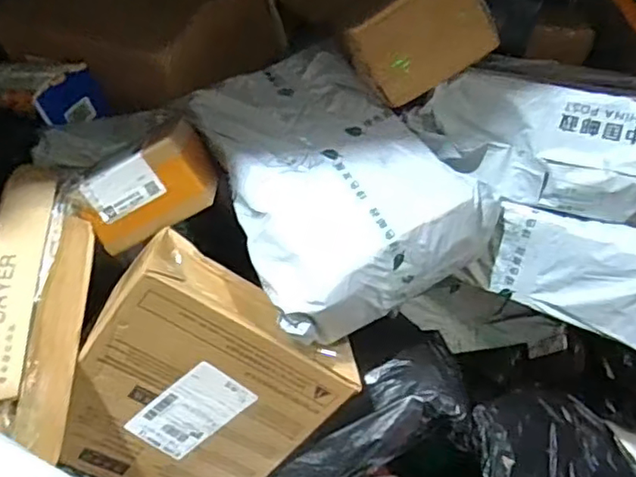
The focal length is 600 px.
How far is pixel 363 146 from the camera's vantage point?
64.0cm

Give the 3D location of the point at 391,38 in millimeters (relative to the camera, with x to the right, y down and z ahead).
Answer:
(76, -210, 626)

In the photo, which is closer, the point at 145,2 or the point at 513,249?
the point at 513,249

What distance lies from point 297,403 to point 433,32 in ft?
1.356

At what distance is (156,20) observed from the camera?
0.923 m

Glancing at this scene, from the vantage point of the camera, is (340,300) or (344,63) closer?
(340,300)

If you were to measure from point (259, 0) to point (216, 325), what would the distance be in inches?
17.11

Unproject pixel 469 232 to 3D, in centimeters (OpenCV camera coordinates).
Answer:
(16.0, -0.6, 63.1)

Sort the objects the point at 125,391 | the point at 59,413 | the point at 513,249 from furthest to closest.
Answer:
the point at 513,249, the point at 125,391, the point at 59,413

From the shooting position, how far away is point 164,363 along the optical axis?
0.589 meters

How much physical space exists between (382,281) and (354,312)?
1.79 inches

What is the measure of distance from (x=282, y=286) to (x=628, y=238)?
366 mm

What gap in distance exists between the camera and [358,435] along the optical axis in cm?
65.2

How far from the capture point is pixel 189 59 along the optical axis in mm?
702

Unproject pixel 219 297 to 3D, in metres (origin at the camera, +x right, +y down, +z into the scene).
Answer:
(-0.100, 0.060, 0.610)

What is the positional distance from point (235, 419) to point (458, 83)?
1.425ft

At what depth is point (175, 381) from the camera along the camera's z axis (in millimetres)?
602

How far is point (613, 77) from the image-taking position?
32.17 inches

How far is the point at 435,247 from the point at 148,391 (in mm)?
330

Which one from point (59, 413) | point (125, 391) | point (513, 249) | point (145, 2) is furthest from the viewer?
point (145, 2)

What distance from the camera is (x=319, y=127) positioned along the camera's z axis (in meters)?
0.653

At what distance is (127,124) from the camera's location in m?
0.700
